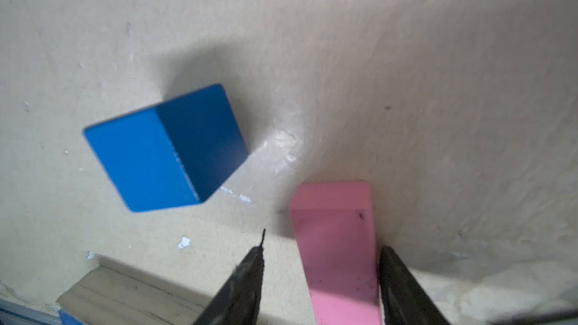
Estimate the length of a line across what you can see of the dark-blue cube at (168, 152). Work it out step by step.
Real span ≈ 2.8 cm
Endpoints: (153, 105), (186, 204)
Apparent span = √((186 − 153)² + (204 − 105)²) = 104 px
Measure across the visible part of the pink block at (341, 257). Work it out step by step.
Real span ≈ 2.8 cm
Endpoints: (302, 261), (376, 254)
Apparent span = √((376 − 302)² + (261 − 254)²) = 74 px
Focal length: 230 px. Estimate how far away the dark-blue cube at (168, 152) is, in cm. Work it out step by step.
Distance = focal length × real span / apparent span = 230 × 2.8 / 104 = 6.2 cm
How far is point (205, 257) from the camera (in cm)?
12.4
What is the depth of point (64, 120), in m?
0.11
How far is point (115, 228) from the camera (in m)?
0.13
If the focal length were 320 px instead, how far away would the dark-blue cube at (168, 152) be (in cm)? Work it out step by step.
Distance = focal length × real span / apparent span = 320 × 2.8 / 104 = 8.6 cm
